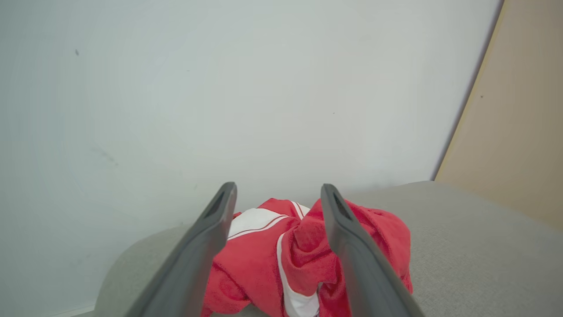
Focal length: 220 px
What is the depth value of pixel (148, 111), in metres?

Roughly 0.377 m.

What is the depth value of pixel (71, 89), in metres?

Roughly 0.312 m.

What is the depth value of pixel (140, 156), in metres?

Roughly 0.399 m.

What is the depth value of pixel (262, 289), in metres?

Roughly 0.182 m.

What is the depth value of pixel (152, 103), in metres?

Roughly 0.375 m.

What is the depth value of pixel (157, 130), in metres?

Roughly 0.396 m.

